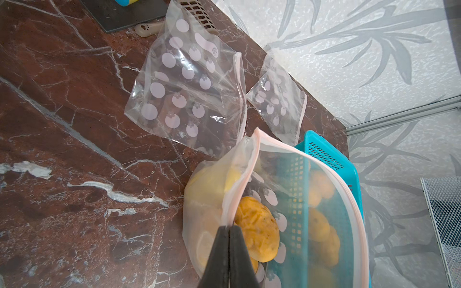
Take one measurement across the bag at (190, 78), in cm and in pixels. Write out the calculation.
True span ≈ 21.7 cm
Edges: (146, 59), (246, 103)
Span in pixels = √((246 - 146)² + (103 - 59)²) = 109 px
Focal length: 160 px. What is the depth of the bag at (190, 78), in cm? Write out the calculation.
Distance from the camera = focal length · true span / span in pixels = 160 · 21.7 / 109 = 31.9 cm
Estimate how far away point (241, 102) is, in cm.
38.4
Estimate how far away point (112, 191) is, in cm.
22.1
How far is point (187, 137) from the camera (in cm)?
29.7
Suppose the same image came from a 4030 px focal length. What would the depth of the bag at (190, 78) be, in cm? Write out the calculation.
Distance from the camera = focal length · true span / span in pixels = 4030 · 21.7 / 109 = 802.3 cm
